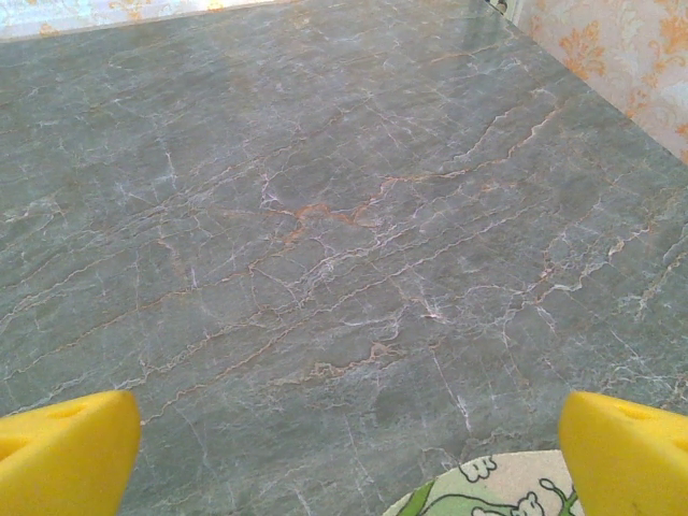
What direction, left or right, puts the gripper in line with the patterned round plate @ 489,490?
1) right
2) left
1) right
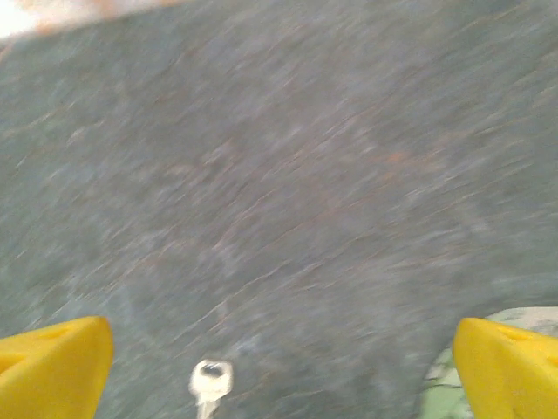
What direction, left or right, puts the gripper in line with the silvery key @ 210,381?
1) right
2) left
2) left
